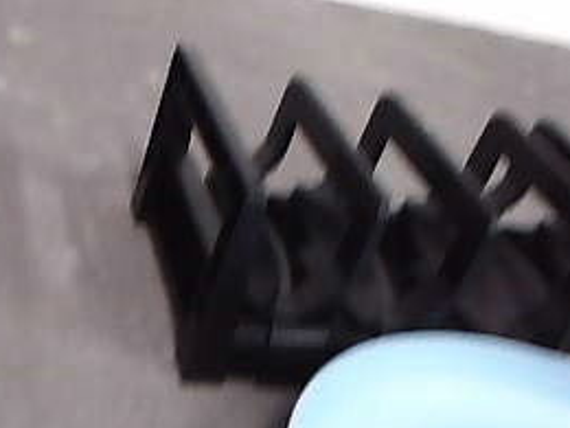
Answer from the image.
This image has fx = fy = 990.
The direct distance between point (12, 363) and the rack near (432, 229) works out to 198 millimetres.
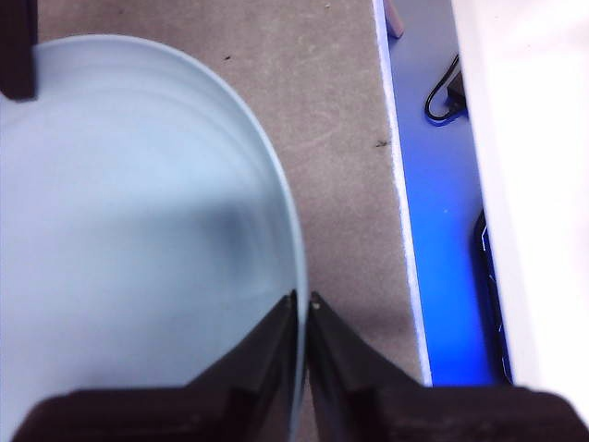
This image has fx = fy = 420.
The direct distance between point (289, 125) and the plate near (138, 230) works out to 178 millimetres.
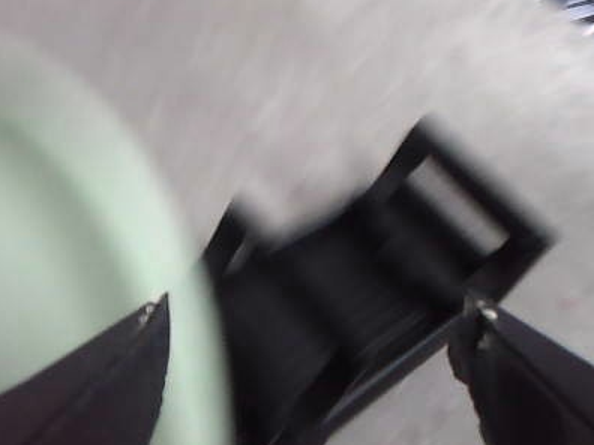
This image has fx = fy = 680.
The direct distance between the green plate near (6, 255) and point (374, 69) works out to 430 millimetres.
